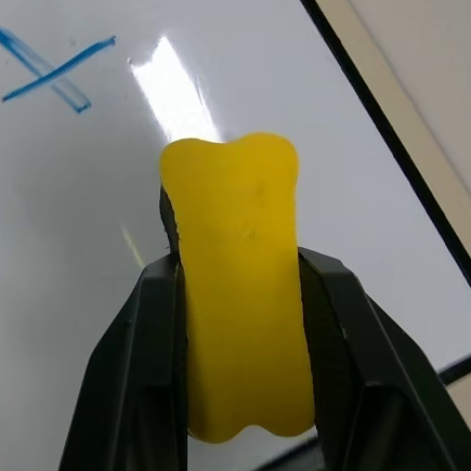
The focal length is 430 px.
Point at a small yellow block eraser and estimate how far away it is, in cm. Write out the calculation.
Location: (230, 191)
Opposite edges: (227, 142), (253, 424)
Apparent size = √((253 - 227)² + (424 - 142)²) = 283 px
Physical size ≈ 5.7 cm
Depth = focal length · physical size / apparent size = 430 · 5.7 / 283 = 8.7 cm
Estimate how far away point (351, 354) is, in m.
0.065
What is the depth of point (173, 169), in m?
0.092
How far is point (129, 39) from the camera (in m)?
0.143
